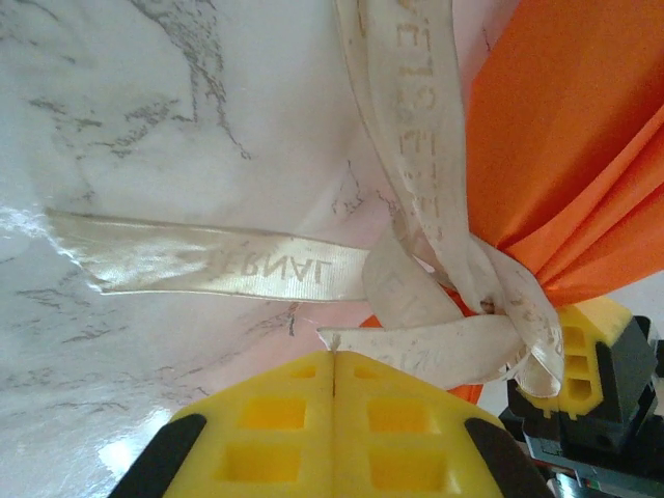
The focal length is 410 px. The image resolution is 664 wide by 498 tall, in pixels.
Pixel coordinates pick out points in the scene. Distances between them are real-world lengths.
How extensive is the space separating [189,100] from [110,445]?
0.144 metres

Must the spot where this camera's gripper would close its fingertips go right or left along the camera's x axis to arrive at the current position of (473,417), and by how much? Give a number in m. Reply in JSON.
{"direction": "right", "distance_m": 0.022}

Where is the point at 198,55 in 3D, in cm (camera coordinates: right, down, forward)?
(-3.0, -4.3, 9.0)

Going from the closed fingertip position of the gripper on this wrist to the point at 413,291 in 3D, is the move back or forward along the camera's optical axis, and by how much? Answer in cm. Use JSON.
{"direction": "forward", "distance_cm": 3.6}

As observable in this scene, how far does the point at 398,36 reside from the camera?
9.8 centimetres

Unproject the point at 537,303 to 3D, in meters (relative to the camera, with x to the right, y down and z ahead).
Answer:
(0.073, 0.020, 0.141)

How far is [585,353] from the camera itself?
0.588 feet

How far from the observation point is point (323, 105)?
0.122 meters

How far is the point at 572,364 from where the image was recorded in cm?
18.4

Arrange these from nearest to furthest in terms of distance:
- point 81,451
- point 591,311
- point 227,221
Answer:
point 227,221 < point 81,451 < point 591,311

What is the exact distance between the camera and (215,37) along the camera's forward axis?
90mm

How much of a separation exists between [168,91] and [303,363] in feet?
0.221

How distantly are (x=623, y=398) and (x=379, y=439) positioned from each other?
167mm

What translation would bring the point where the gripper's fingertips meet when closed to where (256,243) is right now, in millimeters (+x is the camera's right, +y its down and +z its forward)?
(-27, -31, 47)

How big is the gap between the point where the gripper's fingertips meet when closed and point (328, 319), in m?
0.122

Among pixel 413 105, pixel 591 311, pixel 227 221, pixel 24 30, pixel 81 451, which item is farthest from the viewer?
pixel 591 311

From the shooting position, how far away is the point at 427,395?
0.071 m

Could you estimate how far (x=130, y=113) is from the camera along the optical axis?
0.292 ft

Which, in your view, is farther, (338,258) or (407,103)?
(338,258)

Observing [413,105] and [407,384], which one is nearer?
[407,384]

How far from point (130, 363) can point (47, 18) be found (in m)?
0.108

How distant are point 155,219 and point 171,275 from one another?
0.023 meters

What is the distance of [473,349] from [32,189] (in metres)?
0.131

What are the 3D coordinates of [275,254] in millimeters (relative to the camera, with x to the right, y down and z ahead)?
(-21, 3, 152)

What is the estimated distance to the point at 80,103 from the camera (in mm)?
81

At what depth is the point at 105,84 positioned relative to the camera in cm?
8.2

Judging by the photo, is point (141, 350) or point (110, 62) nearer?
point (110, 62)
